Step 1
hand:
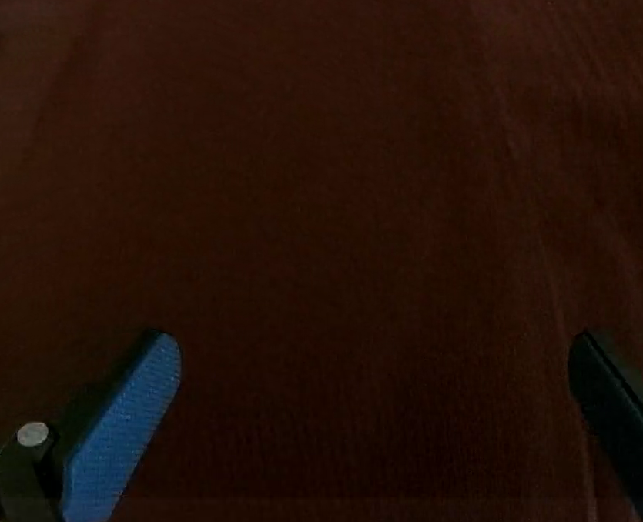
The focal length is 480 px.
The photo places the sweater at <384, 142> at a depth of 19.3 cm.
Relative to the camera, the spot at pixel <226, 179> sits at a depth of 18.6 cm.
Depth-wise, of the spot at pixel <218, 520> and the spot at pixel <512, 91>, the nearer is the spot at pixel <218, 520>.
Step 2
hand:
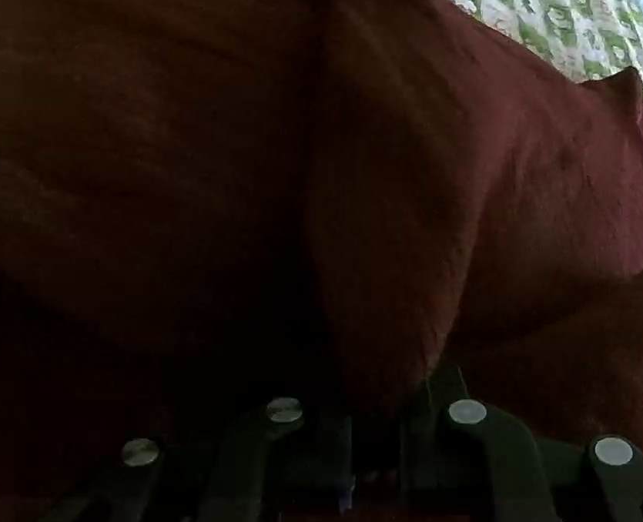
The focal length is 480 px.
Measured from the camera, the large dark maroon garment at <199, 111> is 11.4 cm away.
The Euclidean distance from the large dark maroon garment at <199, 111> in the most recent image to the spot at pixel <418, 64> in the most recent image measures 7.0 cm.
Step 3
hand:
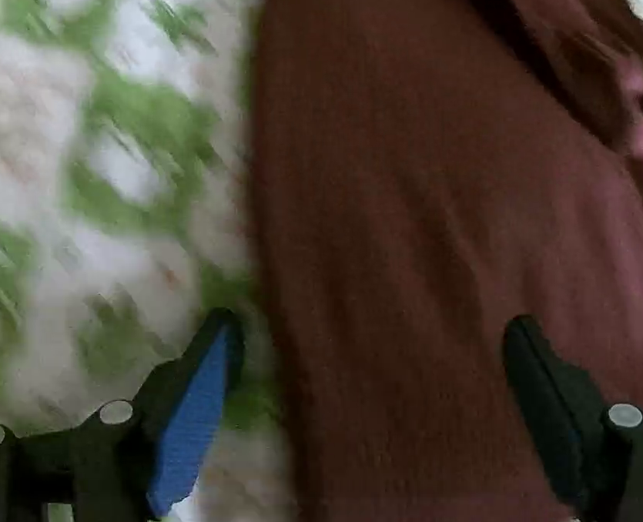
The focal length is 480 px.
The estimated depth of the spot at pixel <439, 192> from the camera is 17.3 cm.
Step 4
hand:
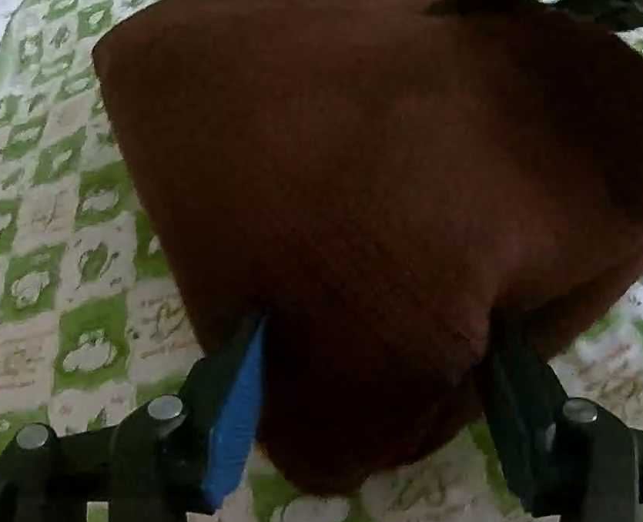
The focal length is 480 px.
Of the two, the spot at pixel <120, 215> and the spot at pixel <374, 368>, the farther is the spot at pixel <120, 215>.
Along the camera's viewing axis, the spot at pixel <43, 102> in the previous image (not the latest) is 11.1 cm out.
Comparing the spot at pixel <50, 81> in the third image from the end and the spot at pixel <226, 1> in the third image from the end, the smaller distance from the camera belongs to the spot at pixel <50, 81> in the third image from the end.
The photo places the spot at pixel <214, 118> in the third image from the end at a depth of 11.5 cm.
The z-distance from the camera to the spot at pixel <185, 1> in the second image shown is 12.6 cm.
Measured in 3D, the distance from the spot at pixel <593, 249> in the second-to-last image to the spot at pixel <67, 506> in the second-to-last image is 25.2 cm.
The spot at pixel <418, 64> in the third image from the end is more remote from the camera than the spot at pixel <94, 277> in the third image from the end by 5.1 cm.
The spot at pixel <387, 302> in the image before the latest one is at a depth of 15.0 cm.
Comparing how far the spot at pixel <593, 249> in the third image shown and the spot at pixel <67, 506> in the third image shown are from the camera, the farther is the spot at pixel <593, 249> in the third image shown.
